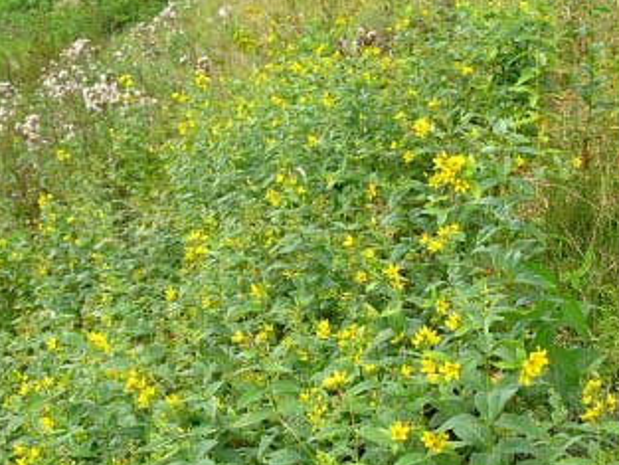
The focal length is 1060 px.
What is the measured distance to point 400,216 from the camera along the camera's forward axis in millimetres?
4004

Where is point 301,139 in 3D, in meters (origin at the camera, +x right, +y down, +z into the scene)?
(-0.03, -0.44, 5.07)

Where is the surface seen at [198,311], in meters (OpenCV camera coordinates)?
(-0.37, 0.27, 3.64)

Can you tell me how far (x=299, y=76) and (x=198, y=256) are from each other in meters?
1.82

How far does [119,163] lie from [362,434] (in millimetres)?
5451

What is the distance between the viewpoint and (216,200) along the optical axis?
503 cm

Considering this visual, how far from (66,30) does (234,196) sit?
1497 cm

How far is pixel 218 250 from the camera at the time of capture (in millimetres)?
3978

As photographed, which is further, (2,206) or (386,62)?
(2,206)

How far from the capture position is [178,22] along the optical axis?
43.5 feet

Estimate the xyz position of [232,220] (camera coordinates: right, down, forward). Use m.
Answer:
(-0.30, -0.05, 4.32)

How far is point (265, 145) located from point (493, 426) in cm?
310

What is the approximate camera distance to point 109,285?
421 centimetres

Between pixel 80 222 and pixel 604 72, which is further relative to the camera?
pixel 80 222

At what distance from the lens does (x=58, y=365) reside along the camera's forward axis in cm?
384

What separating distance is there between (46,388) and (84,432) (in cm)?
56

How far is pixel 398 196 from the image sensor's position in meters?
4.03

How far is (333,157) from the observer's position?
15.7 feet

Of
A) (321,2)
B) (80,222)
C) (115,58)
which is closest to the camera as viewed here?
(80,222)

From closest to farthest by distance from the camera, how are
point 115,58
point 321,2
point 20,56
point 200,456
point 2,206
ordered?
point 200,456 < point 2,206 < point 321,2 < point 115,58 < point 20,56

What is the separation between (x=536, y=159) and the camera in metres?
4.46

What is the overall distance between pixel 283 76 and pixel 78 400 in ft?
11.6

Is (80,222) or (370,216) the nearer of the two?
(370,216)
